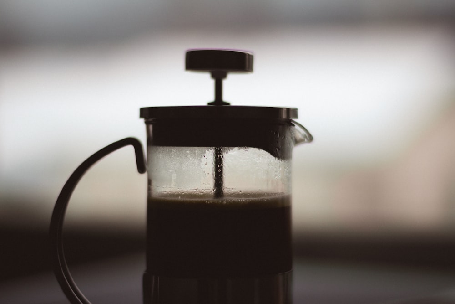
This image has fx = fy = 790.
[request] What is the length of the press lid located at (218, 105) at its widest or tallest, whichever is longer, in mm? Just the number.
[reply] 77
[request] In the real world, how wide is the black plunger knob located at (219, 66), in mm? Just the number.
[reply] 34
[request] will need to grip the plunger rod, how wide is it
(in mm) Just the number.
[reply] 4
